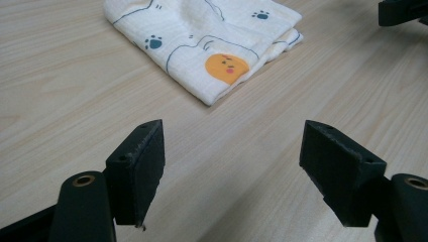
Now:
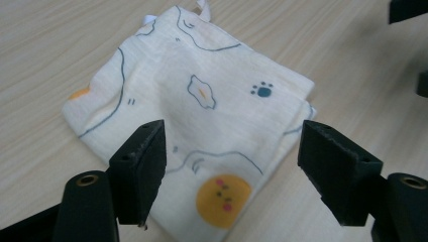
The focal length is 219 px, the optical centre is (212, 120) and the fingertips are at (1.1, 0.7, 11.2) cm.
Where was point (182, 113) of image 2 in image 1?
[199, 12]
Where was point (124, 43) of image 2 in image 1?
out of view
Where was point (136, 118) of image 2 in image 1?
[162, 17]
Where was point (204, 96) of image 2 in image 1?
[216, 12]
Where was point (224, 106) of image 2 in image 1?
[231, 21]
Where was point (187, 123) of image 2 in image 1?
[202, 18]
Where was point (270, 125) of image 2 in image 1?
[265, 33]
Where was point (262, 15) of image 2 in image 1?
out of view
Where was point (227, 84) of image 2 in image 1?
[234, 9]
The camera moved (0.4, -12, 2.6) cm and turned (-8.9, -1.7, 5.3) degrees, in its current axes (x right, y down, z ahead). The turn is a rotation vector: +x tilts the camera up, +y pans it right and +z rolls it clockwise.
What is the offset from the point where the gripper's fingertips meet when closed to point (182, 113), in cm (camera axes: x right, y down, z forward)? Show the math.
Same point in image 1: (199, 12)
Lens distortion: small
Corrected for the turn = (199, 12) rotated by (8.9, 1.7, -5.3) degrees = (192, -32)
Disparity in y = -32 - 113 = -145 px
Pixels from centre = -32 - 120 = -152 px
Depth = (focal length * move down - pixels from centre * move ahead) / disparity = (219 * (-12) - (-152) * 2.6) / (-145) = (-2628 - (-395.2)) / (-145) = -2232.8 / (-145) = 15.4 cm
Right of the camera = (x - centre x) * depth / focal length = (182 - 212) * 15.4 / 219 = -2.1 cm
Down from the camera = (y - centre y) * depth / focal length = (113 - 120) * 15.4 / 219 = -0.5 cm
From the fingertips = (right, down, depth) - fingertips = (-2.1, -0.5, 15.4) - (1.1, 0.7, 11.2) = (-3.2, -1.2, 4.2) cm
If I closed now, would that point be between the fingertips? no
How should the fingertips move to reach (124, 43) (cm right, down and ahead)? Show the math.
Same point in image 1: out of view, so can't triangulate
Depth by eye ≈ 17.7 cm
Right of the camera = (x - centre x) * depth / focal length = (124 - 212) * 17.7 / 219 = -7.1 cm
Down from the camera = (y - centre y) * depth / focal length = (43 - 120) * 17.7 / 219 = -6.2 cm
From the fingertips = (right, down, depth) - fingertips = (-7.1, -6.2, 17.7) - (1.1, 0.7, 11.2) = (-8.2, -6.9, 6.5) cm
If I closed now, would that point be between the fingertips? no
